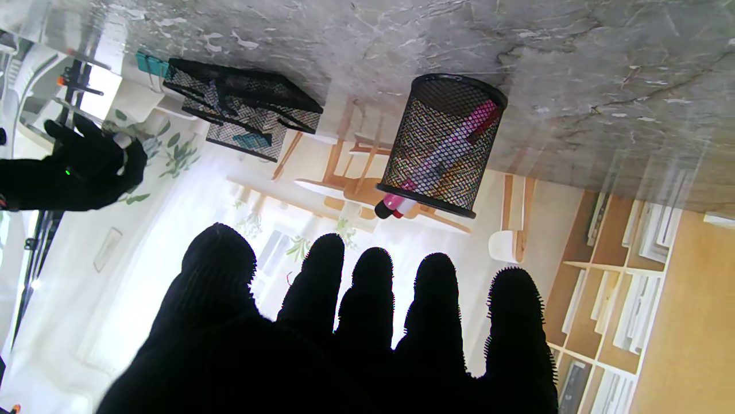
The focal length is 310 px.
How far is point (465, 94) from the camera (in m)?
0.24
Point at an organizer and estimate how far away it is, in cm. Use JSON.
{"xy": [243, 106], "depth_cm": 42.8}
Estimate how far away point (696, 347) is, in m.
0.35
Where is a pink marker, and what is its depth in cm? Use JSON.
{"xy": [453, 144], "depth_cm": 25.2}
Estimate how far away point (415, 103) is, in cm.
26.5
